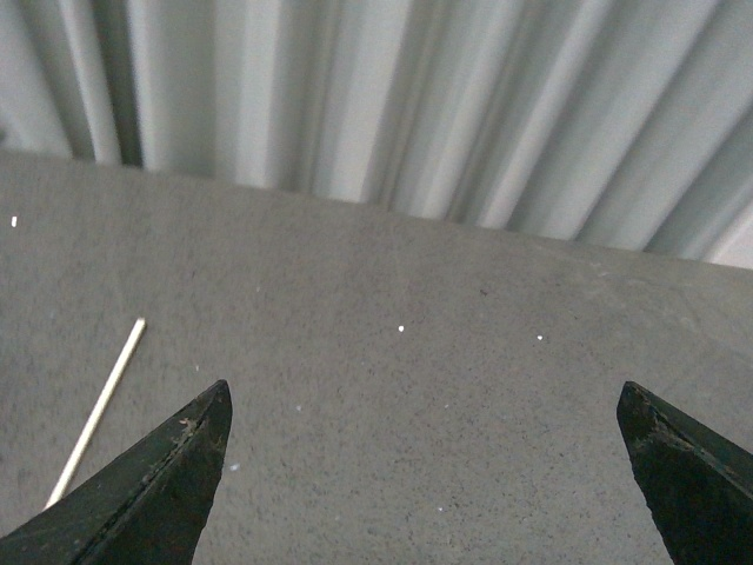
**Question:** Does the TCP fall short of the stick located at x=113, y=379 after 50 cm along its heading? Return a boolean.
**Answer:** False

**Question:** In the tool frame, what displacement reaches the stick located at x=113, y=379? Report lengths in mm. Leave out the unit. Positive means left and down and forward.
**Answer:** (+213, +173, +200)

